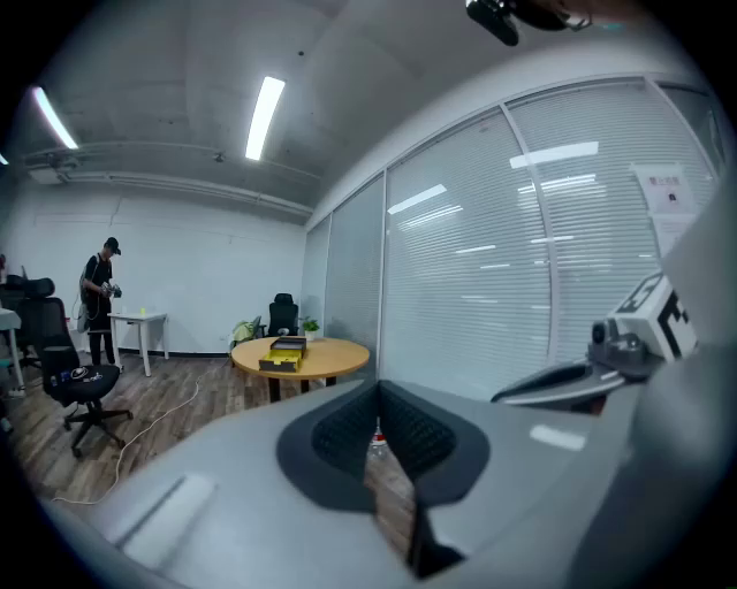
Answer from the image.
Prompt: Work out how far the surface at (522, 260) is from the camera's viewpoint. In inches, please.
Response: I'd estimate 25.7 inches.

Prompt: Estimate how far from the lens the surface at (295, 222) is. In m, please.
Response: Its depth is about 3.260 meters.

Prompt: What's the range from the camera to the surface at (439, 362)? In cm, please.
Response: Estimated at 96.0 centimeters.

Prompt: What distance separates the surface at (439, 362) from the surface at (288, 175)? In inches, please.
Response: Somewhere around 144.2 inches.

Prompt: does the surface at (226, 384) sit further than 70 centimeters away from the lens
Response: Yes

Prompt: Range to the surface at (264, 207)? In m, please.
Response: Around 2.873 meters.

